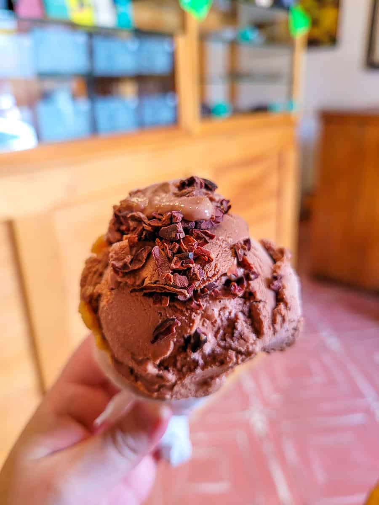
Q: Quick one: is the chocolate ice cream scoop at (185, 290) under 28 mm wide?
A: No
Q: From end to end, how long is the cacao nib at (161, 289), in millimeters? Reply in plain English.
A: It's about 18 mm long.
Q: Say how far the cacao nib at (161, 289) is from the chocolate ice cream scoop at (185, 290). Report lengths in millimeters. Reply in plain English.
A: Somewhere around 8 mm.
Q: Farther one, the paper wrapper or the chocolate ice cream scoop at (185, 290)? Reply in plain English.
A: the paper wrapper
